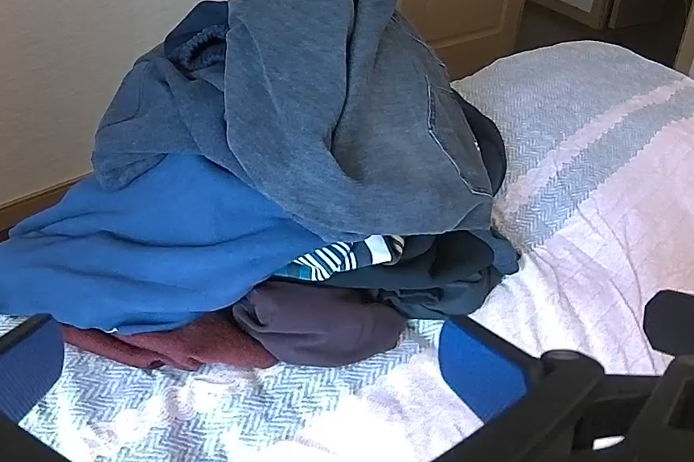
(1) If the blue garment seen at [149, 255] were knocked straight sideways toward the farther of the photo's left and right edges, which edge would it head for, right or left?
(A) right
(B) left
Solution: A
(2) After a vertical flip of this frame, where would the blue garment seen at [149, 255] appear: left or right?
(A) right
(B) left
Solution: B
